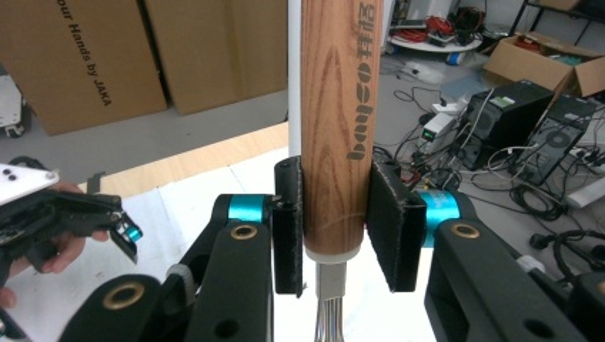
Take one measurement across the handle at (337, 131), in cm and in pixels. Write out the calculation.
Real size ≈ 2.1 cm
Edges: (301, 131), (373, 131)
Apparent size = 373 − 301 = 72 px
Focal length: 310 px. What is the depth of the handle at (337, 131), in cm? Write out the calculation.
Distance = focal length × real size ÷ apparent size = 310 × 2.1 ÷ 72 = 9.0 cm
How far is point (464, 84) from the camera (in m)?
2.202
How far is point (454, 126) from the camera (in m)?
1.599
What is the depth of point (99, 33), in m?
1.467
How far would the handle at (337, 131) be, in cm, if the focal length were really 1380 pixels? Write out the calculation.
Distance = focal length × real size ÷ apparent size = 1380 × 2.1 ÷ 72 = 40.2 cm
